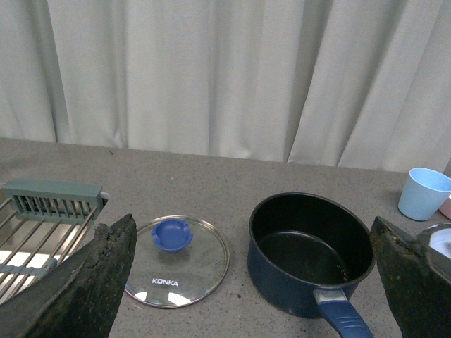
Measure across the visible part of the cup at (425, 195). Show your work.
Actual span ≈ 10.4 cm
Endpoints: (417, 220), (434, 170)
Apparent span = sqrt((434 - 417)^2 + (220 - 170)^2) = 53 px
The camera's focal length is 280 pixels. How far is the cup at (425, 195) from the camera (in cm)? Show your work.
Distance from the camera = focal length * actual span / apparent span = 280 * 10.4 / 53 = 54.9 cm
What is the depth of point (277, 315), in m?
0.373
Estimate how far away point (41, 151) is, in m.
0.686
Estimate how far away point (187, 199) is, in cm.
56.4
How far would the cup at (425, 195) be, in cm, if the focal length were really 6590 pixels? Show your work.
Distance from the camera = focal length * actual span / apparent span = 6590 * 10.4 / 53 = 1293.1 cm
